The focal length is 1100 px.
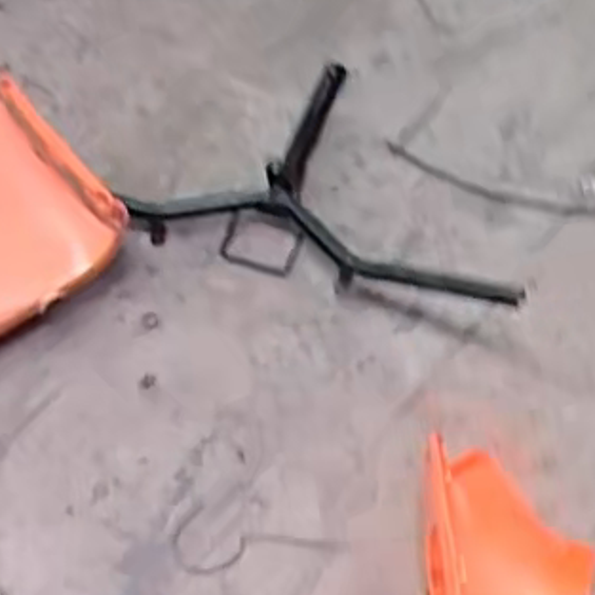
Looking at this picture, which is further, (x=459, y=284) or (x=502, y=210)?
(x=502, y=210)

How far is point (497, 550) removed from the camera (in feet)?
3.011

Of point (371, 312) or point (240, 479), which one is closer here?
point (240, 479)

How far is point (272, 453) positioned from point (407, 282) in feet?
0.720

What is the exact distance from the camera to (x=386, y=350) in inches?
43.00

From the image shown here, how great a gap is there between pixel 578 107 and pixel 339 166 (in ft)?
1.014

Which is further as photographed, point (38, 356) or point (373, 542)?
point (38, 356)

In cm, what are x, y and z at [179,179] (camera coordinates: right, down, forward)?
(-13.0, -13.0, 124.2)

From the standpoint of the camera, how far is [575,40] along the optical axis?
1391 millimetres

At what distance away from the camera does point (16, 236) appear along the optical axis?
1.039 metres

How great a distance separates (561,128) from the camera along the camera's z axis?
1.262 metres

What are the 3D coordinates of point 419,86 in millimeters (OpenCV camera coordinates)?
(142, -245, 1283)

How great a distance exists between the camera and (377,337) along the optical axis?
1096mm

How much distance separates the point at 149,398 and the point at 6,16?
1.862 feet

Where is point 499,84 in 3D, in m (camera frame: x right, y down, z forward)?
(0.236, -0.249, 1.282)

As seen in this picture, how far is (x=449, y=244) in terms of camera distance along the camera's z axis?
1170 mm

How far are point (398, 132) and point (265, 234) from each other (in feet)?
0.741

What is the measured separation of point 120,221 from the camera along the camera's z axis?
3.517 feet

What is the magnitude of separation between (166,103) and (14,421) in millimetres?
409

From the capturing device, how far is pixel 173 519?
97.3 centimetres

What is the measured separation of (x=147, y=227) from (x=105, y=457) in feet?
0.858

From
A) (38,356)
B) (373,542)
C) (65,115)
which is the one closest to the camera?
(373,542)

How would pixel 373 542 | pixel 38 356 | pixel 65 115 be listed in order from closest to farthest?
pixel 373 542 → pixel 38 356 → pixel 65 115
